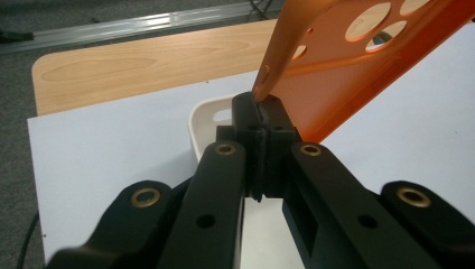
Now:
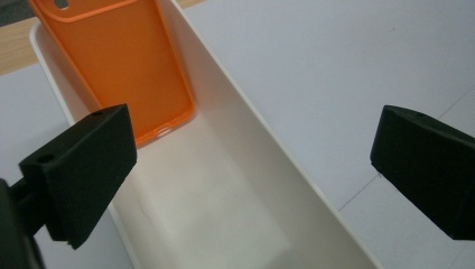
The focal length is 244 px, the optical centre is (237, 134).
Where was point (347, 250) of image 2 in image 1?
out of view
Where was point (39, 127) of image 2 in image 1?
[144, 157]
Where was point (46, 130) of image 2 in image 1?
[149, 161]
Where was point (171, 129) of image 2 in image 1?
hidden
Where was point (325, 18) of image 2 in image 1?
[397, 105]
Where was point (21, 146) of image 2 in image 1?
[129, 171]
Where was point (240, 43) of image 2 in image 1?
hidden
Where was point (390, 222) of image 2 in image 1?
out of view
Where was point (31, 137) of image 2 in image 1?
[137, 165]
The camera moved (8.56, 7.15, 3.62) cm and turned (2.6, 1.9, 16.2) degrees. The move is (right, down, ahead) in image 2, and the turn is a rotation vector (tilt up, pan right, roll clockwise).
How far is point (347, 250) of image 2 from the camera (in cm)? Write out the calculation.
Match in image 1: out of view, so can't triangulate
Depth by eye ≈ 13.0 cm
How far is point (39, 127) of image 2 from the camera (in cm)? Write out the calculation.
Match in image 1: (144, 157)
Lens distortion: small
Corrected for the turn = (144, 157) rotated by (-2.6, -1.9, -16.2) degrees = (146, 195)
Shift in x = 146 − 39 = 107 px
Pixels from centre = 146 − 237 = -91 px
Depth = (focal length × move right − pixels from centre × move ahead) ÷ shift = (244 × 8.56 − (-91) × 3.62) ÷ 107 = (2088.64 − (-329.42)) ÷ 107 = 2418.06 ÷ 107 = 22.6 cm
